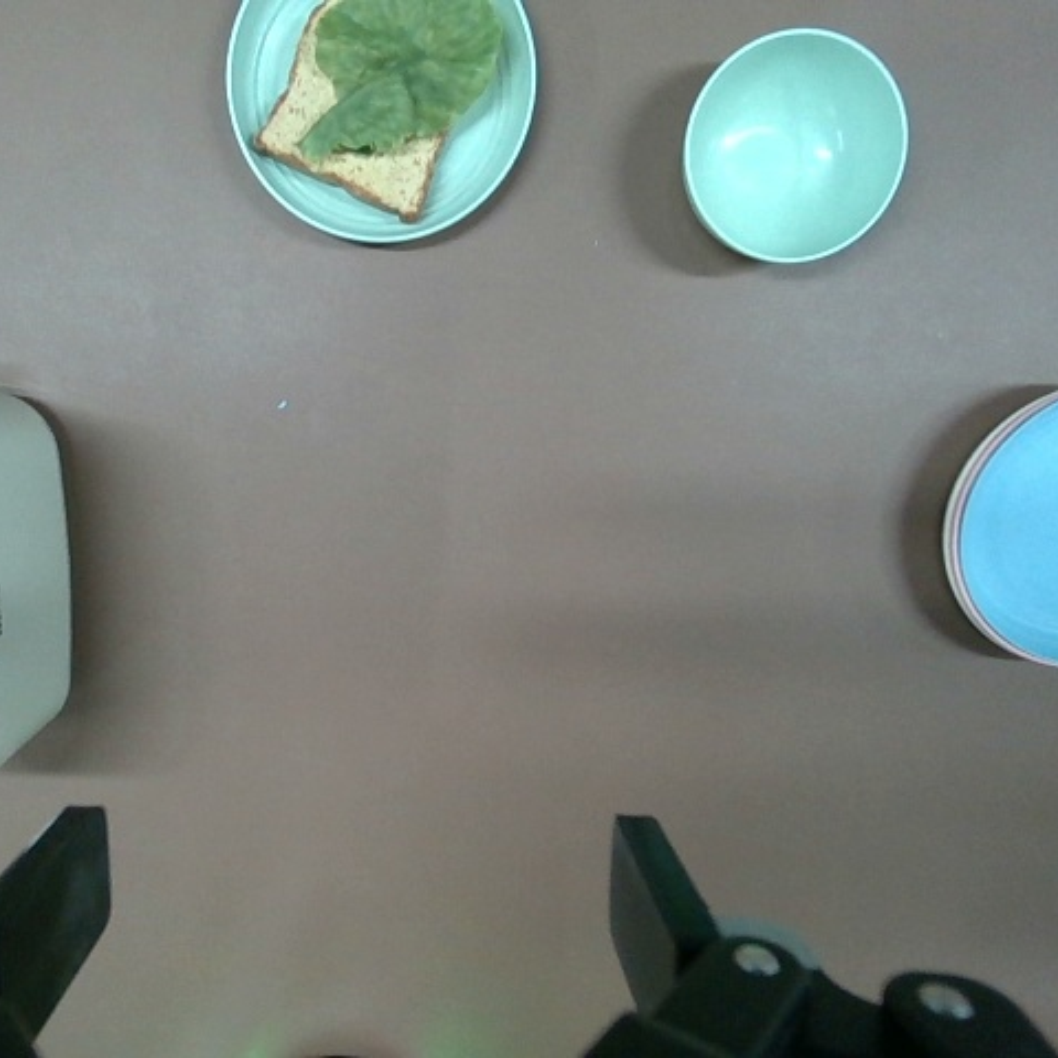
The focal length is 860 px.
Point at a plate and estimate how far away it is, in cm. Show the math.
Position in the image: (1028, 538)
Opposite edges: (1028, 406), (1028, 657)
Size in pixels = 657 - 406 = 251 px
Actual size ~ 17.3 cm
Distance from the camera = focal length * actual size / size in pixels = 860 * 17.3 / 251 = 59.3 cm
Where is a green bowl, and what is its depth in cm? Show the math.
Position in the image: (796, 131)
Opposite edges: (684, 145), (907, 145)
Size in pixels = 907 - 684 = 223 px
Actual size ~ 13.5 cm
Distance from the camera = focal length * actual size / size in pixels = 860 * 13.5 / 223 = 52.1 cm
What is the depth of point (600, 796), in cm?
64.7
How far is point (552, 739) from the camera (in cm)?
64.0
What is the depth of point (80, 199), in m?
0.580
